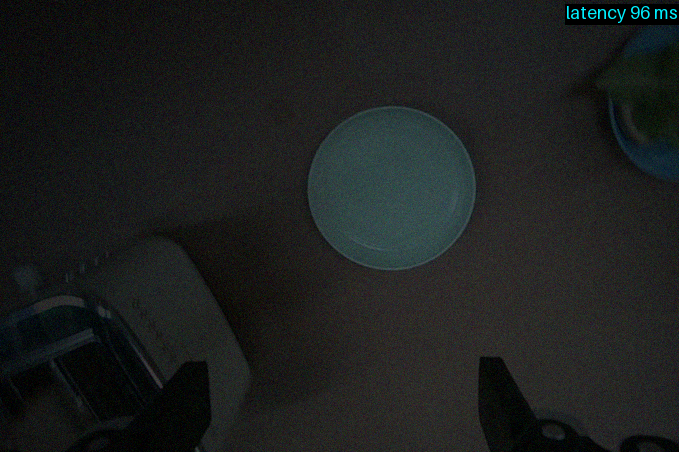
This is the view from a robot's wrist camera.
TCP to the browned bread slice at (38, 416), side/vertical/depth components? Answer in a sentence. In the tool frame, the browned bread slice at (38, 416) is offset from the fingertips by 29 cm left, 16 cm down and 23 cm forward.
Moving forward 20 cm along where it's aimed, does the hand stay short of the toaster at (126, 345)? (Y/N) Y.
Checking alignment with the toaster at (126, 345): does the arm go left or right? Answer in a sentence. Compared with the jaws, the toaster at (126, 345) is off to the left.
